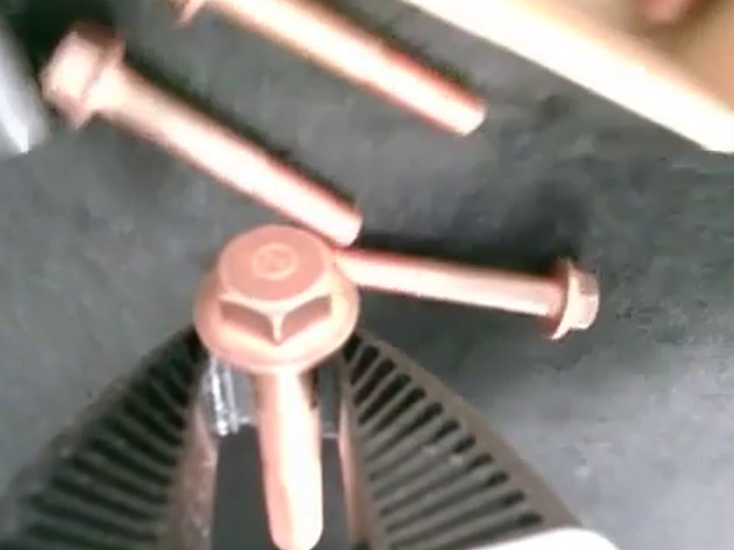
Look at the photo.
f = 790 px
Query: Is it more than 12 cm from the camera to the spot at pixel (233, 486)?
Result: Yes.
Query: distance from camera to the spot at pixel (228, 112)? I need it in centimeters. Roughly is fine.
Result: 16 cm.
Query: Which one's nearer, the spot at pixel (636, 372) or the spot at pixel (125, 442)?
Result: The spot at pixel (125, 442).
